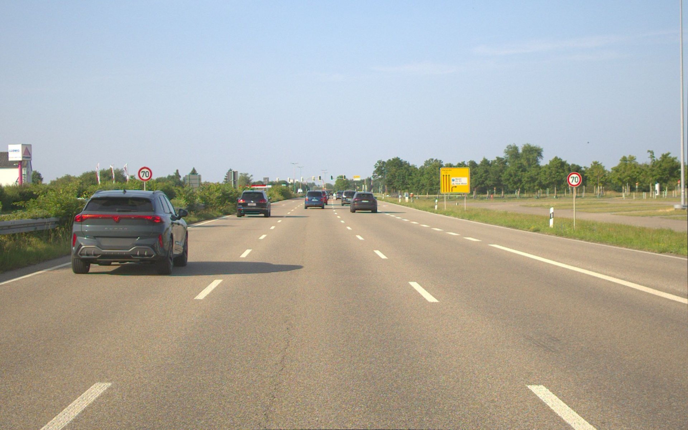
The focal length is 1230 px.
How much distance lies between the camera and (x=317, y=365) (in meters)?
11.1

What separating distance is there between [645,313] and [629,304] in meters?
1.31

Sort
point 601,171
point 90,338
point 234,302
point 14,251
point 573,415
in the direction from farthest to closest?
point 601,171
point 14,251
point 234,302
point 90,338
point 573,415

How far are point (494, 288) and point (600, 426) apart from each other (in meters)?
12.1

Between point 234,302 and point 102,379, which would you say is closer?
point 102,379

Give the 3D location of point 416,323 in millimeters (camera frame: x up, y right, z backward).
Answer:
(-1344, 895, -14733)

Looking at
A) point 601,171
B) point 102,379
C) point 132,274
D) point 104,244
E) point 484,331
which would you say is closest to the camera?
point 102,379

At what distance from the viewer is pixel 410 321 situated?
14708mm

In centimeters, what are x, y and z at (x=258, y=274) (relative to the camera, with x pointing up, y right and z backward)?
(-120, -158, -2338)

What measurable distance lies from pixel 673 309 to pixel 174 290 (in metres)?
7.65

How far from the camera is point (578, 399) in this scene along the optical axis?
30.6ft

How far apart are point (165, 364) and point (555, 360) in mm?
3662

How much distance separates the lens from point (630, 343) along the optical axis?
12.9m

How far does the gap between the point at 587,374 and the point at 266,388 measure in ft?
9.36

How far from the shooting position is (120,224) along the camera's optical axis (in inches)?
842

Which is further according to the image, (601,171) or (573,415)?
(601,171)

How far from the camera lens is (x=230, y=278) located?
21.9m

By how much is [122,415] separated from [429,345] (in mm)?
4779

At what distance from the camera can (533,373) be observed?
34.7ft

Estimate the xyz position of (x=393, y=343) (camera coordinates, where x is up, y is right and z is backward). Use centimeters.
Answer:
(-135, 54, -1263)

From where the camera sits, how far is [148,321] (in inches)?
580

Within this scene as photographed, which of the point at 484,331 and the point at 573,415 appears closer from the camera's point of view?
the point at 573,415

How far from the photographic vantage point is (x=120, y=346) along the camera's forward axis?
12261 mm
